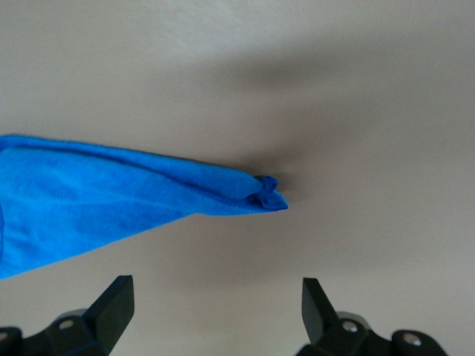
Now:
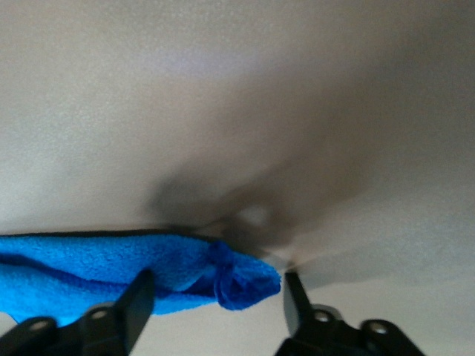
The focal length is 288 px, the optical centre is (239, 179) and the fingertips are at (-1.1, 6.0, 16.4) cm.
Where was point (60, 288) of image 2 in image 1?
[164, 182]
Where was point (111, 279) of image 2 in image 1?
[198, 185]
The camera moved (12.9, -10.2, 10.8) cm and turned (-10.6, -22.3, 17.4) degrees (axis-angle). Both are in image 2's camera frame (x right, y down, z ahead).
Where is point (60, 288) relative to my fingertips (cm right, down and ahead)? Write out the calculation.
Same point in image 1: (164, 182)
Lens distortion: small
Without the rotation = (164, 182) rotated by (10.6, 22.3, -17.4) degrees = (272, 134)
Disparity in x = 272 - 60 = 212 px
Pixels from centre = 272 - 239 = 33 px
Depth = (focal length * move right - pixels from centre * move ahead) / disparity = (288 * 12.9 - 33 * 10.8) / 212 = (3715.2 - 356.4) / 212 = 3358.8 / 212 = 15.8 cm
Right of the camera = (x - centre x) * depth / focal length = (60 - 239) * 15.8 / 288 = -9.8 cm
Down from the camera = (y - centre y) * depth / focal length = (288 - 179) * 15.8 / 288 = 6.0 cm
Offset = (right, down, depth) - fingertips = (-9.8, 6.0, 15.8) - (-1.1, 6.0, 16.4) = (-8.7, 0.0, -0.6) cm
Between the fingers? no
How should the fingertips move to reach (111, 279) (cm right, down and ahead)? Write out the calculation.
Same point in image 1: (198, 185)
Lens distortion: small
Without the rotation = (198, 185) rotated by (10.6, 22.3, -17.4) degrees = (306, 126)
Disparity in x = 306 - 111 = 195 px
Pixels from centre = 306 - 239 = 67 px
Depth = (focal length * move right - pixels from centre * move ahead) / disparity = (288 * 12.9 - 67 * 10.8) / 195 = (3715.2 - 723.6) / 195 = 2991.6 / 195 = 15.3 cm
Right of the camera = (x - centre x) * depth / focal length = (111 - 239) * 15.3 / 288 = -6.8 cm
Down from the camera = (y - centre y) * depth / focal length = (279 - 179) * 15.3 / 288 = 5.3 cm
Offset = (right, down, depth) - fingertips = (-6.8, 5.3, 15.3) - (-1.1, 6.0, 16.4) = (-5.7, -0.7, -1.1) cm
Between the fingers? no
